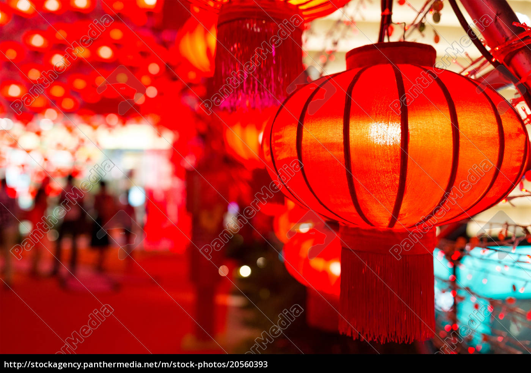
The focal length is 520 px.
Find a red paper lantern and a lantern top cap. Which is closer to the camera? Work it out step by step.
Red paper lantern: at (314, 260), depth ≈ 112.9 cm
Lantern top cap: at (391, 54), depth ≈ 69.0 cm
Depths: 69.0 < 112.9
Answer: lantern top cap
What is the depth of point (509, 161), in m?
0.644
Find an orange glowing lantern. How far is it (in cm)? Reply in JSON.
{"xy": [198, 42], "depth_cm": 100.9}
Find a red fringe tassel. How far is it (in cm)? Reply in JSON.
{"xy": [386, 286], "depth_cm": 70.8}
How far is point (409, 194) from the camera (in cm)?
63.3
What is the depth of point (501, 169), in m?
0.644
